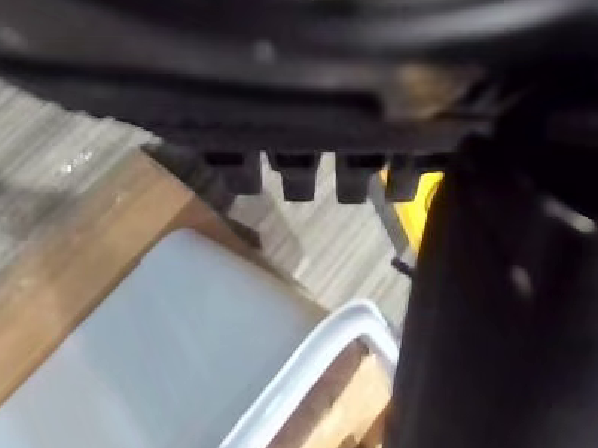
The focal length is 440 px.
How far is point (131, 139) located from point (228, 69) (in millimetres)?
776

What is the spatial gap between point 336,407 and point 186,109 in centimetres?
42.1

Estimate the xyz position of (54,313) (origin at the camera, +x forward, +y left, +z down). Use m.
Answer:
(0.644, 0.336, 0.123)

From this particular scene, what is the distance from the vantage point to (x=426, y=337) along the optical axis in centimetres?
6.3

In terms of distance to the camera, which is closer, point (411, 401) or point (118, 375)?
point (411, 401)

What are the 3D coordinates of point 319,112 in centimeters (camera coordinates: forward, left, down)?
(5.9, -0.3, -1.5)

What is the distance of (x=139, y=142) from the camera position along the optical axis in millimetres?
751

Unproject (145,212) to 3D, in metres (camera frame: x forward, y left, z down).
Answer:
(0.660, 0.221, -0.017)

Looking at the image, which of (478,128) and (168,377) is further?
(168,377)

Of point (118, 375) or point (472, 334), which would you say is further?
point (118, 375)

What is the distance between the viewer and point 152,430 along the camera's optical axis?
45.5cm

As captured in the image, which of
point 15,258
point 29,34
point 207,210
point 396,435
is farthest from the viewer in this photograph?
point 15,258

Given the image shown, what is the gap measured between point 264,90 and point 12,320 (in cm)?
75.9

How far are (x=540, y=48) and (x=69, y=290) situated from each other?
2.316ft

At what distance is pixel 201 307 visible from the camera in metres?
0.512

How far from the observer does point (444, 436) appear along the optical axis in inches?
2.35

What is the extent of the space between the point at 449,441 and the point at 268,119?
0.165ft

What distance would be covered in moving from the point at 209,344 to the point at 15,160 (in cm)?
47.6

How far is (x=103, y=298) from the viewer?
2.018 ft

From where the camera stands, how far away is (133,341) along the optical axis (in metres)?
0.546

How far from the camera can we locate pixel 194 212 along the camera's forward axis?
0.618 metres

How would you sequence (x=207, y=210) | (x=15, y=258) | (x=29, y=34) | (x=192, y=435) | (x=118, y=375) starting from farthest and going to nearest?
(x=15, y=258), (x=207, y=210), (x=118, y=375), (x=192, y=435), (x=29, y=34)

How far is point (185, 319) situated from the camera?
0.517m
